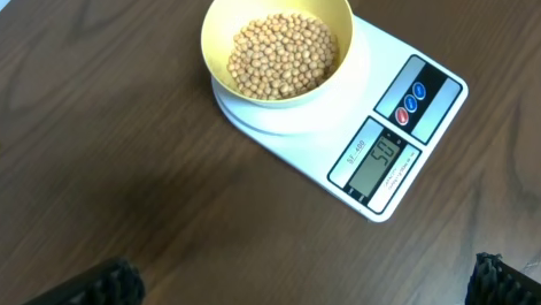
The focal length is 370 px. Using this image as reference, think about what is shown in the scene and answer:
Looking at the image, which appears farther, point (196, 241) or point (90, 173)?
point (90, 173)

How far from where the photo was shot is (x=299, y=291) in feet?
0.997

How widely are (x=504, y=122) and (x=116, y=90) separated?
0.374 meters

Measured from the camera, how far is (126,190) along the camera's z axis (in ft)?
1.175

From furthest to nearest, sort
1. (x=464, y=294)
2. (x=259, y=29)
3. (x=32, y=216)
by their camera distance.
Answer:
1. (x=32, y=216)
2. (x=259, y=29)
3. (x=464, y=294)

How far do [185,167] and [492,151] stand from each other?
0.276 metres

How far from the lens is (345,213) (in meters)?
0.315

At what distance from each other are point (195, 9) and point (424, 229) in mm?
318

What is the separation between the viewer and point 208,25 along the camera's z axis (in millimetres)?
302

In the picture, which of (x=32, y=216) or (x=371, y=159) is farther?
(x=32, y=216)

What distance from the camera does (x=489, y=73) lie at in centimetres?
33.0

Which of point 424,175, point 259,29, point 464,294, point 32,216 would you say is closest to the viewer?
point 464,294

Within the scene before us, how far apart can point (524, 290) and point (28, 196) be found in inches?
16.20

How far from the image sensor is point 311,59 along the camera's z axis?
31.2 cm

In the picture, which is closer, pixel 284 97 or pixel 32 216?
pixel 284 97

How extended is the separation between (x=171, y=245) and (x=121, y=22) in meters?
0.248

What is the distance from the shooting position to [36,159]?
0.385 m

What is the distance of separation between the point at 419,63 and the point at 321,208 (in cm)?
15.7

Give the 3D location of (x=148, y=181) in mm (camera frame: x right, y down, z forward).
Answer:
(-111, 26, 357)

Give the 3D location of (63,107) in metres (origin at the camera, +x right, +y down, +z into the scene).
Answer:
(-0.208, -0.045, 0.397)

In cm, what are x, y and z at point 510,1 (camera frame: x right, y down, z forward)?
(24.0, -15.1, 34.7)

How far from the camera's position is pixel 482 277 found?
9.1cm

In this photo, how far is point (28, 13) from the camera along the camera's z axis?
17.49 inches
